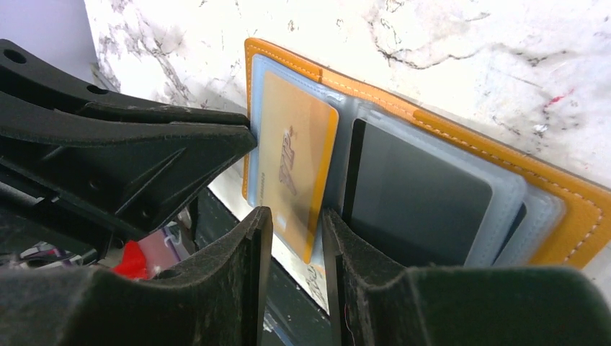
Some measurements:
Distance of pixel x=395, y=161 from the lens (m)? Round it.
Looks like 0.11m.
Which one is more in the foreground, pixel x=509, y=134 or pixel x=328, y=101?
pixel x=509, y=134
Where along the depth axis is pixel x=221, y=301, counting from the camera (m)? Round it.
Maybe 0.06m.
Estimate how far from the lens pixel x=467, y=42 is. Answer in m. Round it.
0.09m from the camera.
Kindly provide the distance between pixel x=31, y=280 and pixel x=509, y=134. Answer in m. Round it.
It comes to 0.10m.
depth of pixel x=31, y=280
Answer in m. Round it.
Around 0.03m.
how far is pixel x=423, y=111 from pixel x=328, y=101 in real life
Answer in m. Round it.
They're about 0.04m apart.
